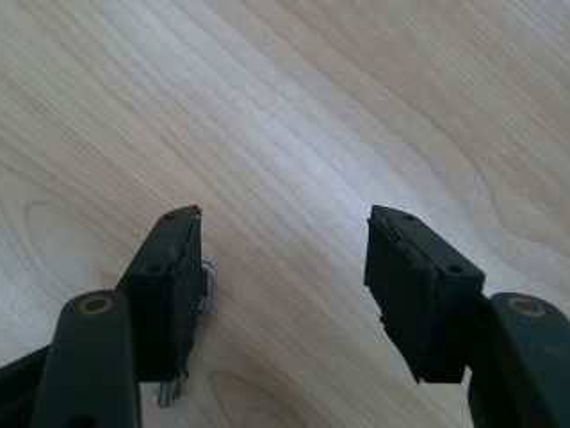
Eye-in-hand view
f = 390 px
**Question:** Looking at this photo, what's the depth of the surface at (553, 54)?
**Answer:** 168 millimetres.

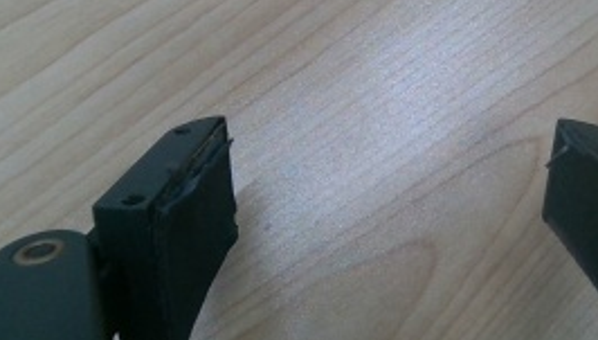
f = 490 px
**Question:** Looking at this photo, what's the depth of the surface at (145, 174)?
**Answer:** 80 millimetres.

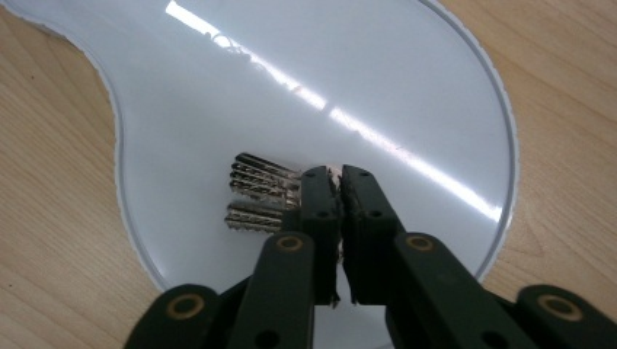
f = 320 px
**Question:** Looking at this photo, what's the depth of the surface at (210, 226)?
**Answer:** 138 millimetres.

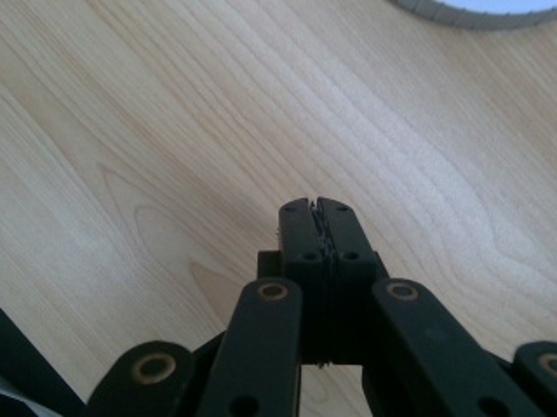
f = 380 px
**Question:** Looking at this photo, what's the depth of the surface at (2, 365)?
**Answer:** 278 millimetres.

